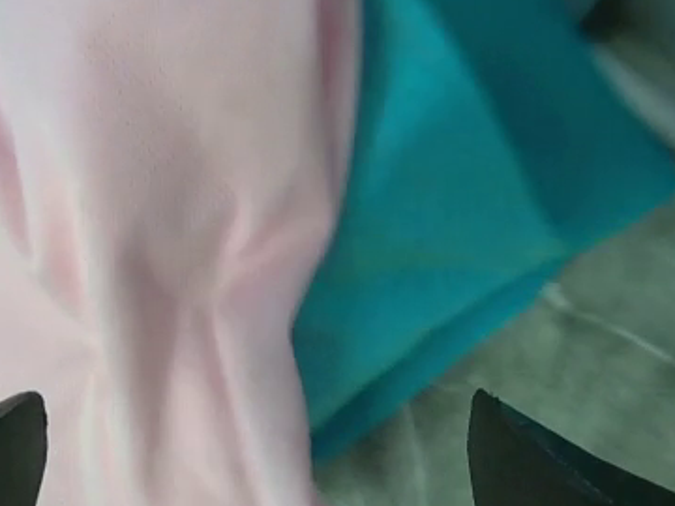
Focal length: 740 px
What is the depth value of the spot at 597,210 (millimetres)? Approximately 221 millimetres.
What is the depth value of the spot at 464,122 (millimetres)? Approximately 171 millimetres.
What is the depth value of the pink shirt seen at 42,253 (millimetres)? Approximately 184 millimetres.
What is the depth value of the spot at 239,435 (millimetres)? Approximately 180 millimetres.
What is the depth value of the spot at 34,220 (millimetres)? Approximately 181 millimetres.
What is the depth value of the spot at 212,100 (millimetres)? Approximately 168 millimetres.
